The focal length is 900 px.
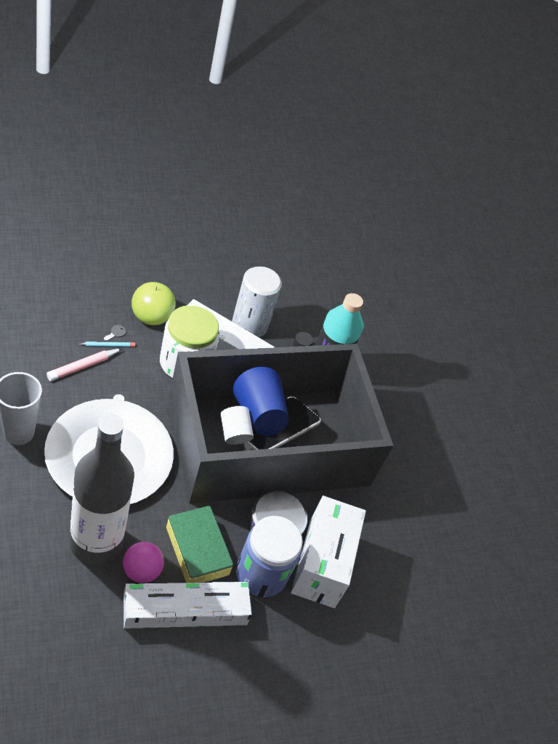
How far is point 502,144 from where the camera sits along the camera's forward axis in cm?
214.5

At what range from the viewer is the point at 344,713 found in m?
1.228

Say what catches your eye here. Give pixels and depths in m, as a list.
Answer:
- box (186, 604): 1.237 m
- cylinder (237, 425): 1.363 m

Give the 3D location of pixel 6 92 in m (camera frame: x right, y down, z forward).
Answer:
(-0.564, -0.579, 1.873)

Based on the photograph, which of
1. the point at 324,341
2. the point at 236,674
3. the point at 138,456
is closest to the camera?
the point at 236,674

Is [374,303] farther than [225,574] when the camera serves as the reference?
Yes

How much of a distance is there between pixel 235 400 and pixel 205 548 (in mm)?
296

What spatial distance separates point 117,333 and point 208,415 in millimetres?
220

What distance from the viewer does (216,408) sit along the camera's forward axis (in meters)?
1.490

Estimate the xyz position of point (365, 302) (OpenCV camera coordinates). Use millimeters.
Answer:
(164, -132, 1721)

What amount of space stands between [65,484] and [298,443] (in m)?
0.381

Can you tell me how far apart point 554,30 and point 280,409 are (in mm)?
1731

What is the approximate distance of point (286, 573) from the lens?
125.4cm

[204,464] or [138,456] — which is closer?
[204,464]

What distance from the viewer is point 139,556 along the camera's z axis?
49.00 inches

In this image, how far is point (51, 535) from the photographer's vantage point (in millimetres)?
1295

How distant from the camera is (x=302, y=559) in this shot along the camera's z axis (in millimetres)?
1314

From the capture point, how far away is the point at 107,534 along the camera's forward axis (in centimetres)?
121.5
